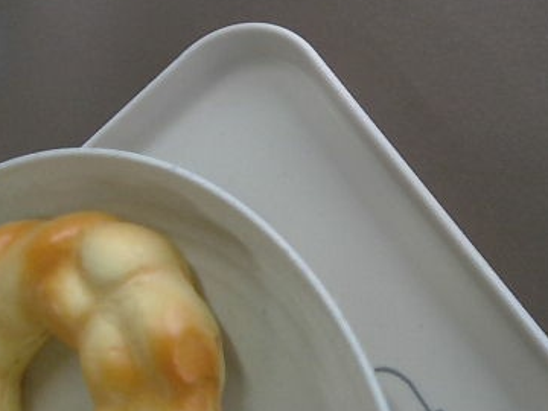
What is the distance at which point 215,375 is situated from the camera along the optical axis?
0.184 metres

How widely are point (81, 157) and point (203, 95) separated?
65mm

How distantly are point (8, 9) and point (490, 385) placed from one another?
24.3 centimetres

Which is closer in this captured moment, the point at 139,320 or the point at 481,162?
the point at 139,320

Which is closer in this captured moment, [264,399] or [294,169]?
[264,399]

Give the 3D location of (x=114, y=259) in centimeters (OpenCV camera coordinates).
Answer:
(-4.1, 1.4, 18.8)

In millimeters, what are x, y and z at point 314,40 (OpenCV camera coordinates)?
(14, -56, 237)

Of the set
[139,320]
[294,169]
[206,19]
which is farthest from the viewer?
[206,19]

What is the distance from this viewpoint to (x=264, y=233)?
0.183 meters

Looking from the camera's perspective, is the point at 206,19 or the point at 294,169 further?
the point at 206,19

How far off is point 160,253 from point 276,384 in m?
0.047

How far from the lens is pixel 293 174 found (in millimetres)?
230

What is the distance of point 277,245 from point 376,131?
0.175 feet

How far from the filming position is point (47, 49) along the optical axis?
0.959ft

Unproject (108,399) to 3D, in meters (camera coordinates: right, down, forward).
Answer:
(-0.041, 0.048, 0.183)

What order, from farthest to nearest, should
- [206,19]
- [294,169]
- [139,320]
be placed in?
[206,19] > [294,169] > [139,320]

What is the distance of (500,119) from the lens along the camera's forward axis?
0.665ft

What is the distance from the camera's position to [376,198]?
0.703 feet

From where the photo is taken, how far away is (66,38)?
289 mm

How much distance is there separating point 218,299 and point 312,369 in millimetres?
35

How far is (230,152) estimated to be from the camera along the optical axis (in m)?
0.243

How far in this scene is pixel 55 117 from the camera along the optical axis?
28.4 centimetres

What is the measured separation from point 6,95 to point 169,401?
6.74 inches
